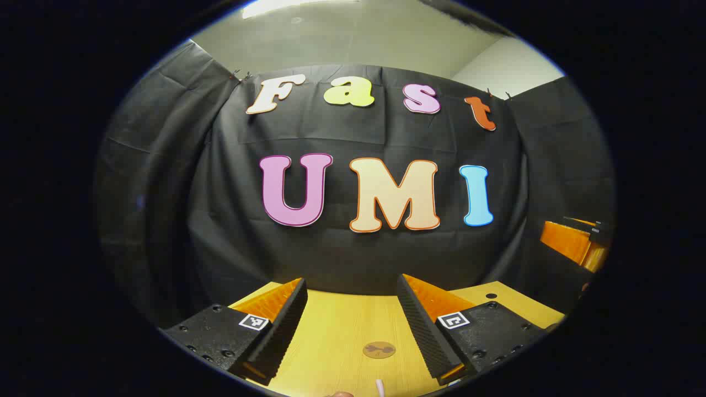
Work out how far point (269, 304) is from the camera's viewpoint.
a: 0.17 m
b: 0.12 m
c: 0.09 m
-> c
What depth would a depth sensor at the camera report for point (336, 157)?
a: 0.65 m
b: 1.22 m
c: 0.35 m
-> a
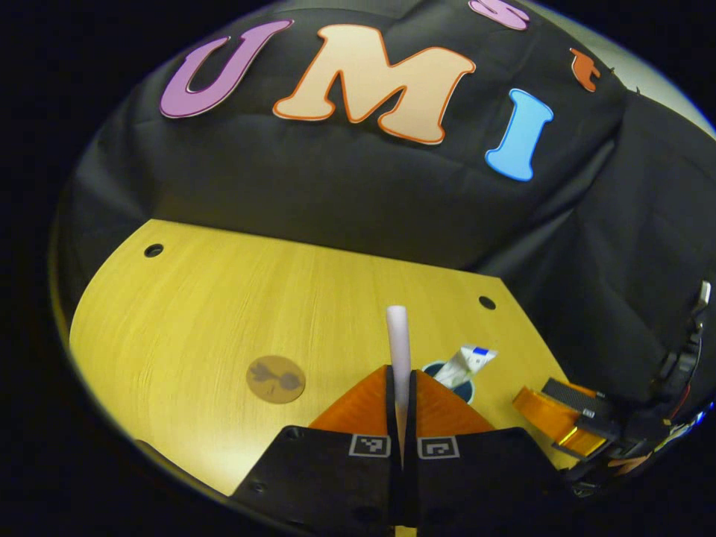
Work out how far point (453, 336) is from the camera's viewpoint.
a: 1.22 m
b: 0.45 m
c: 2.01 m
d: 0.74 m
-> b
What depth would a depth sensor at the camera report for point (242, 402)?
a: 0.13 m
b: 0.25 m
-> b
